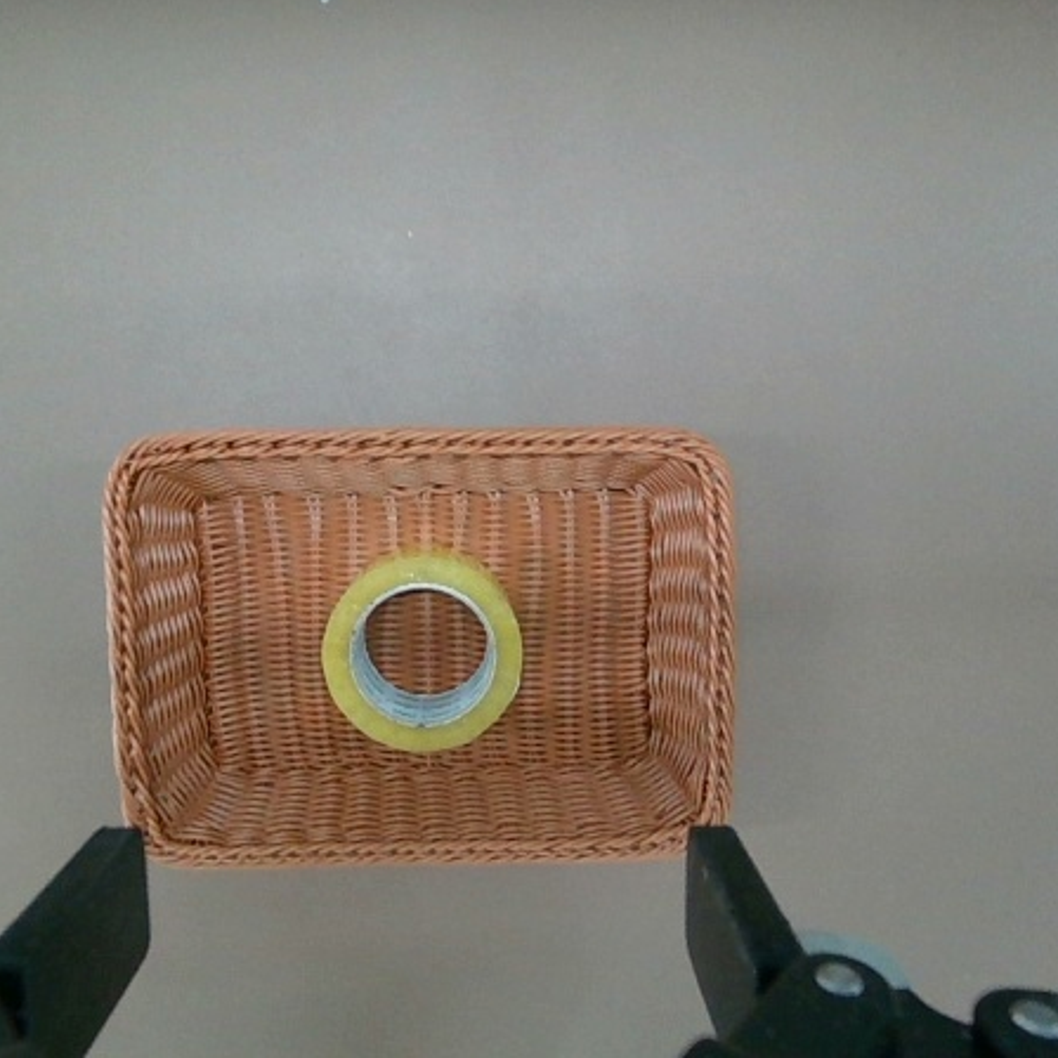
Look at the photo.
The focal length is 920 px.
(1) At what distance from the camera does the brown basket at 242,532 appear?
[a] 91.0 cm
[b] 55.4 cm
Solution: b
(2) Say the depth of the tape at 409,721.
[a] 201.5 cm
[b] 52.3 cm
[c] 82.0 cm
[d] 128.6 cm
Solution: b
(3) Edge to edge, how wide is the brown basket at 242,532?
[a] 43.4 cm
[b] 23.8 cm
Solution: b
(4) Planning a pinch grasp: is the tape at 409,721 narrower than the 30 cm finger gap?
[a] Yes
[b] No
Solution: a
